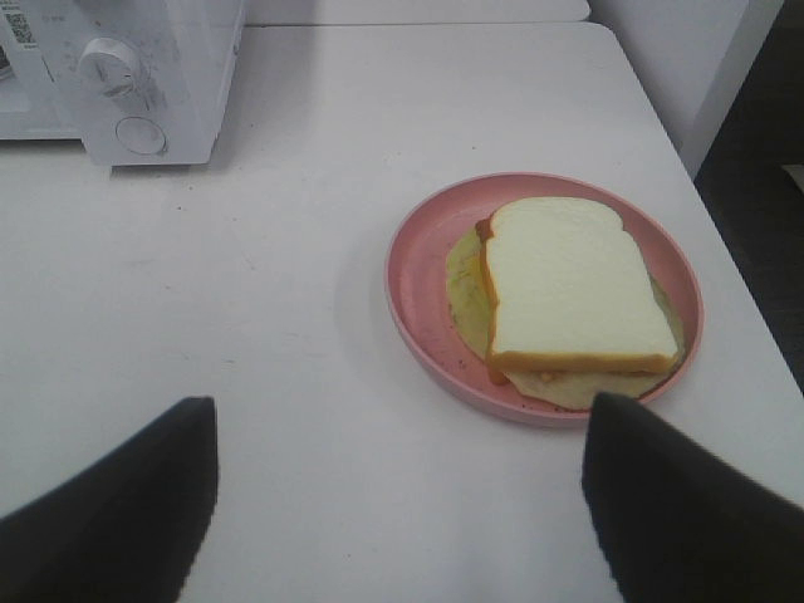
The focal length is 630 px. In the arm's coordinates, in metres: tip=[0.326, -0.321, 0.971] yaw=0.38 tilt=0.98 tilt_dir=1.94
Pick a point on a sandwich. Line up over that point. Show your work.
Sandwich: pixel (570, 289)
Spot straight below the gripper: below the image
Offset right in the image ≈ 0.112 m
Offset up in the image ≈ 0.167 m
Image right, in the arm's axes = (cos(yaw), sin(yaw)) = (cos(0.38), sin(0.38)) = (0.929, 0.371)
Image up, in the arm's axes = (-sin(yaw), cos(yaw)) = (-0.371, 0.929)
Move = offset right * image right + offset up * image up = 0.112 * (0.929, 0.371) + 0.167 * (-0.371, 0.929) = (0.042, 0.197) m
Goal = tip + move = (0.326, -0.321) + (0.042, 0.197) = (0.368, -0.124) m
Distance to move = sqrt(0.042^2 + 0.197^2) = 0.201 m
Lined up before the move (within 0.02 m)? 0.201 >= 0.02, so no
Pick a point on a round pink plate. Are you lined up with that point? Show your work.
Round pink plate: pixel (421, 282)
Spot straight below the gripper: below the image
Offset right in the image ≈ 0.025 m
Offset up in the image ≈ 0.205 m
Image right, in the arm's axes = (cos(yaw), sin(yaw)) = (cos(0.38), sin(0.38)) = (0.929, 0.371)
Image up, in the arm's axes = (-sin(yaw), cos(yaw)) = (-0.371, 0.929)
Move = offset right * image right + offset up * image up = 0.025 * (0.929, 0.371) + 0.205 * (-0.371, 0.929) = (-0.053, 0.200) m
Goal = tip + move = (0.326, -0.321) + (-0.053, 0.200) = (0.273, -0.121) m
Distance to move = sqrt((-0.053)^2 + 0.200^2) = 0.207 m
Lined up (within 0.02 m)? 0.207 >= 0.02, so no
